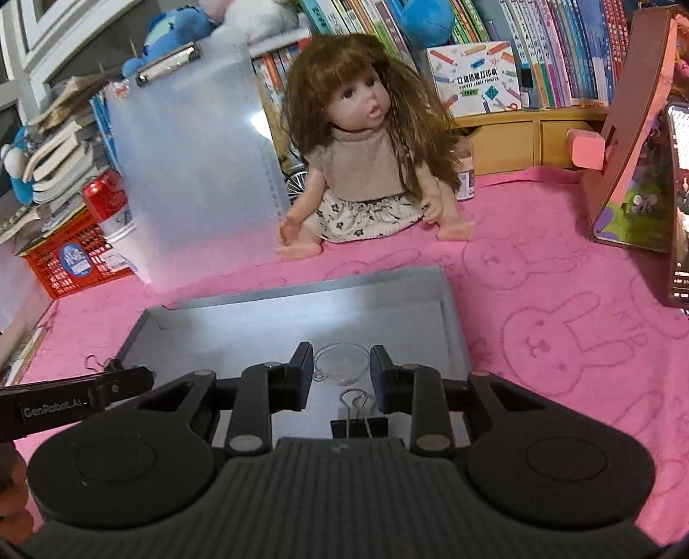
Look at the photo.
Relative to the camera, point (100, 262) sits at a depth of 0.480 m.
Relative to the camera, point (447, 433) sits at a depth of 0.059 m.
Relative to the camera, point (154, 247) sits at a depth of 0.391 m.
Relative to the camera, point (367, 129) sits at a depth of 0.303 m.
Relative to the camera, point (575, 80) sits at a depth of 0.322 m.
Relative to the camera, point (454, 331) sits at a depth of 0.200 m.
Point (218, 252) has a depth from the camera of 0.390 m.
